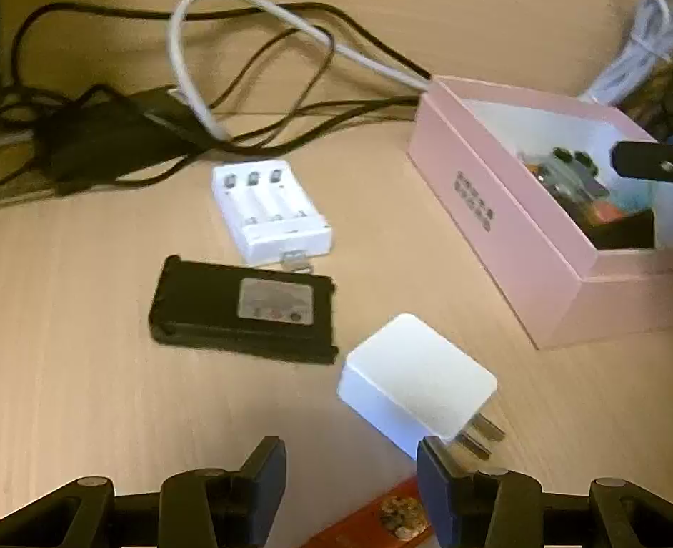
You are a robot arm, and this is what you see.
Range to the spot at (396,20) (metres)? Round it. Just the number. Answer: 0.38
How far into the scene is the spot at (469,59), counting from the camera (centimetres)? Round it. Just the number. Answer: 41
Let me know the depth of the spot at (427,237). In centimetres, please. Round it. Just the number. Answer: 32
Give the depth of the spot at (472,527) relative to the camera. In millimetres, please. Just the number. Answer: 93
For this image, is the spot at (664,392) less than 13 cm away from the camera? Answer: No
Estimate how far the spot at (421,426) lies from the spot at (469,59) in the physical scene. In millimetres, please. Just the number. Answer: 330
